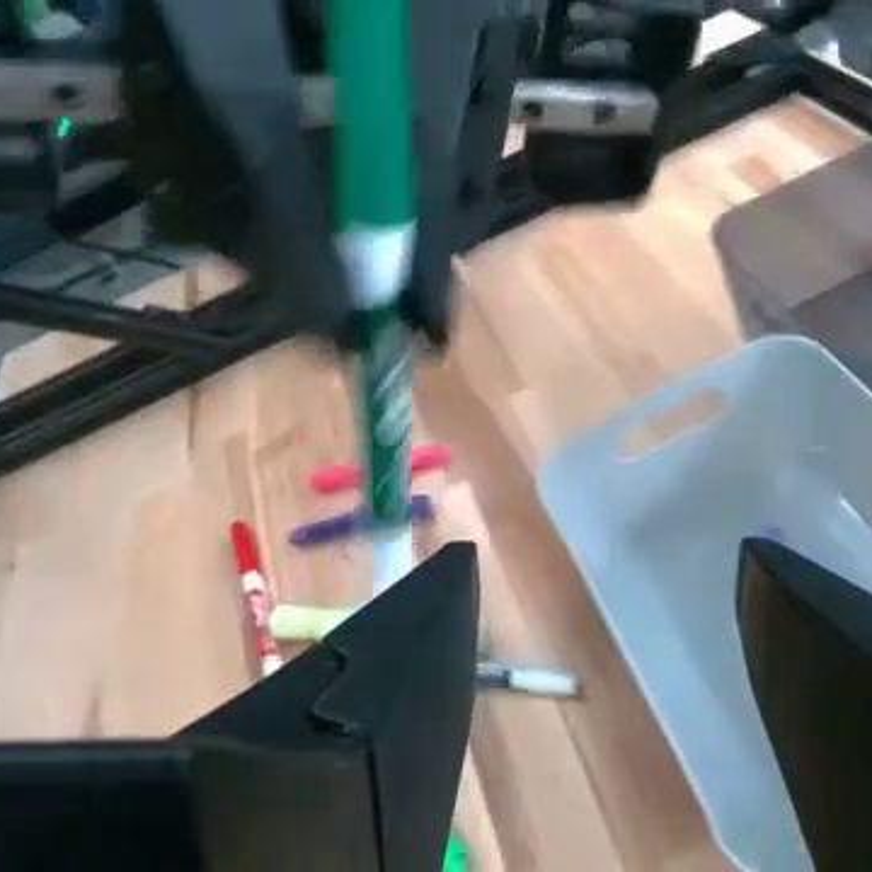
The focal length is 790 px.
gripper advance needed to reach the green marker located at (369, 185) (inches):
1.3
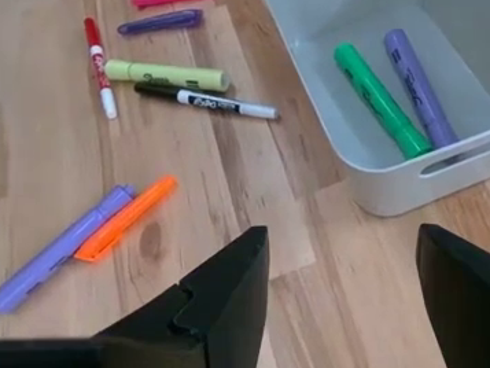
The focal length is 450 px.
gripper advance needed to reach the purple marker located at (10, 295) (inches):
6.3
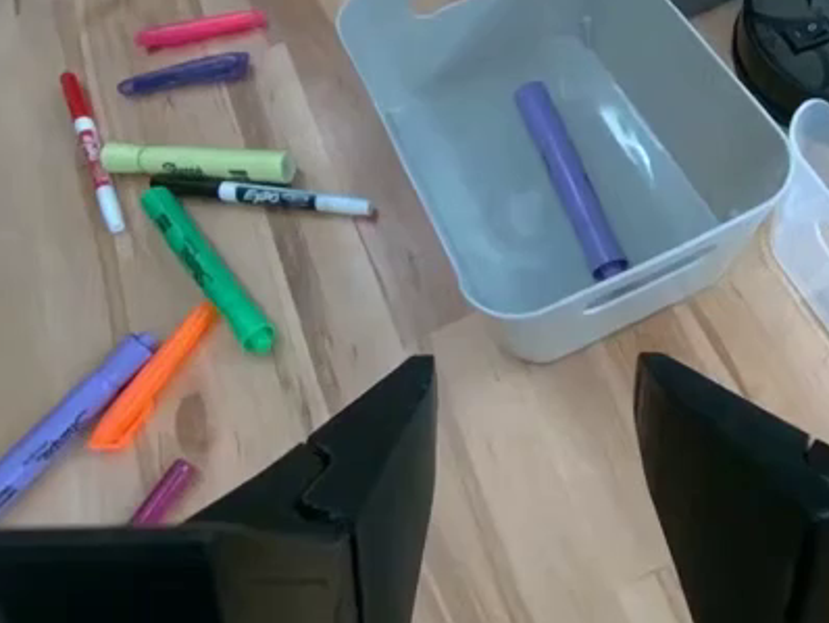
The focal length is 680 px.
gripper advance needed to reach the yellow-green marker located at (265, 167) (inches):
10.7
